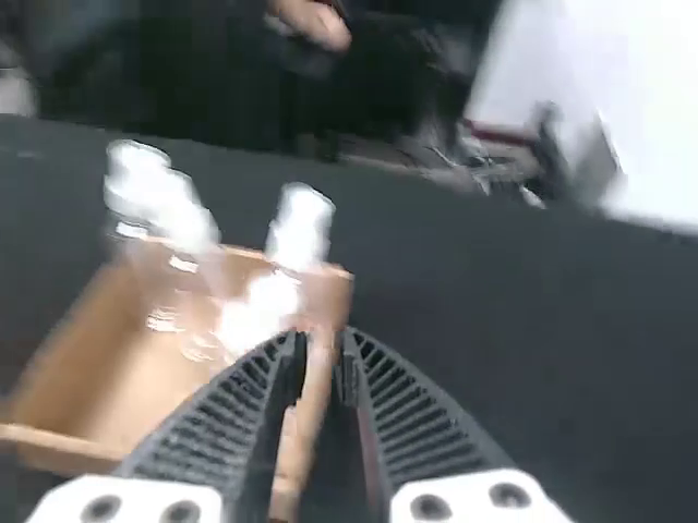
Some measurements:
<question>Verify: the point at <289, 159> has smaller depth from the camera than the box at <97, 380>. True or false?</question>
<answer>False.</answer>
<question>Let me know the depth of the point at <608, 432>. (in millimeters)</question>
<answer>That's 321mm.</answer>
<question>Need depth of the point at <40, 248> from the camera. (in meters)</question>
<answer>Depth: 0.372m.</answer>
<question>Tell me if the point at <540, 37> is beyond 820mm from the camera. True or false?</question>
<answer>True.</answer>
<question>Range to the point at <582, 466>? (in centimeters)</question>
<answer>About 30.5cm from the camera.</answer>
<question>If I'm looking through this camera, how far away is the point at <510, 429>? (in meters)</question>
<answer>About 0.317m.</answer>
